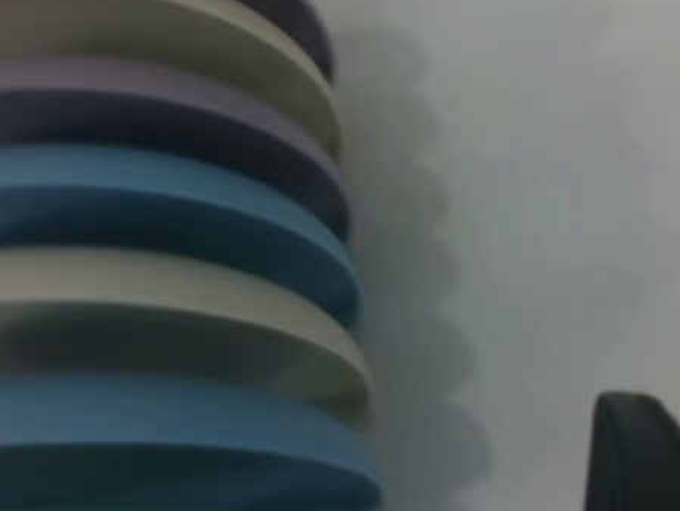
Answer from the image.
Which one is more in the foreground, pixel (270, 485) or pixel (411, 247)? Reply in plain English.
Pixel (270, 485), I think.
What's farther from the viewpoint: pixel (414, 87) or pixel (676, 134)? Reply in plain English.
Pixel (414, 87), it's more distant.
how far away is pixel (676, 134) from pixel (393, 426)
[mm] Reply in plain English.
My estimate is 168 millimetres.
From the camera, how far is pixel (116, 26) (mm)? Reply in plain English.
About 321 millimetres.
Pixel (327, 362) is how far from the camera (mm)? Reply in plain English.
The depth is 314 millimetres.
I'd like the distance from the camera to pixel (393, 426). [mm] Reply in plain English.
The depth is 401 millimetres.
